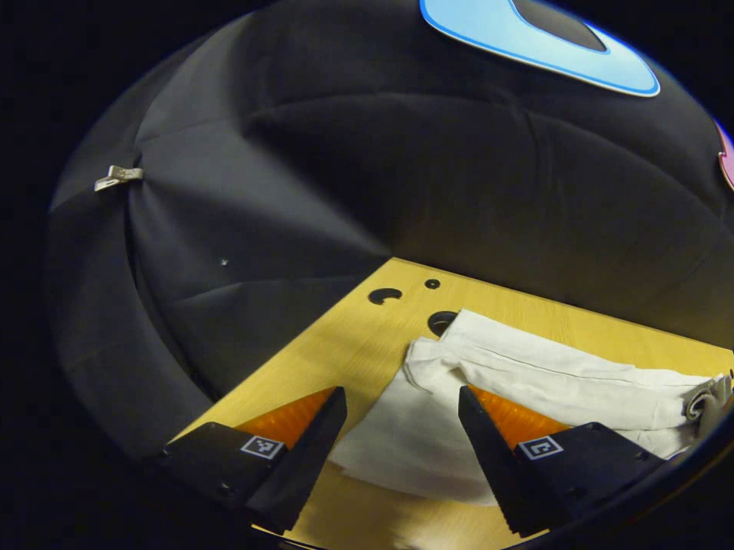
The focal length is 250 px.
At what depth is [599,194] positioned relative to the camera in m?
0.157

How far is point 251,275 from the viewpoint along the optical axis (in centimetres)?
42.2

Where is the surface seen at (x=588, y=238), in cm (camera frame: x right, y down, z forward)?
(25.9, -5.3, 19.9)

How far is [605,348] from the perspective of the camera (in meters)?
0.189

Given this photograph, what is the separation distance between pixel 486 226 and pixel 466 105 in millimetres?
173

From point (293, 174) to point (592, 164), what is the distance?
40.3cm

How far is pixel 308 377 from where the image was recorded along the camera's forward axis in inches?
7.93

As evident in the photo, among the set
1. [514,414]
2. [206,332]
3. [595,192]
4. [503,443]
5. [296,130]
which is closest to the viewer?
[503,443]

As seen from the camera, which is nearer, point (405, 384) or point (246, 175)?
point (405, 384)

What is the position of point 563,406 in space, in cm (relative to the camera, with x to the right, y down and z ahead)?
(16.8, 13.5, 13.4)

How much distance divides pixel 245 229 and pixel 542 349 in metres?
0.475

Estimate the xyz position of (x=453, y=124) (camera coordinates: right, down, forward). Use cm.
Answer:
(8.3, -18.4, 20.3)

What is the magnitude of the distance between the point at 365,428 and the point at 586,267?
0.333 m

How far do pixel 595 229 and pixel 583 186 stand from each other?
6.5cm

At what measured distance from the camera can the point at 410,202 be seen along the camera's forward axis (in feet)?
1.030

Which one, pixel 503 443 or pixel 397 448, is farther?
pixel 397 448

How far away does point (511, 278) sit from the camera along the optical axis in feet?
1.034

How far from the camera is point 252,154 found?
12.83 inches

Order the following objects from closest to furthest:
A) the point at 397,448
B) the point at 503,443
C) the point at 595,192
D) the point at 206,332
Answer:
the point at 503,443
the point at 397,448
the point at 595,192
the point at 206,332

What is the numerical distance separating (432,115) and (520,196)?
0.143 m

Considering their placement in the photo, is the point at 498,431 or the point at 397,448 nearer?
the point at 498,431

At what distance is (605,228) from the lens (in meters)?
0.176

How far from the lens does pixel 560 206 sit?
200 millimetres
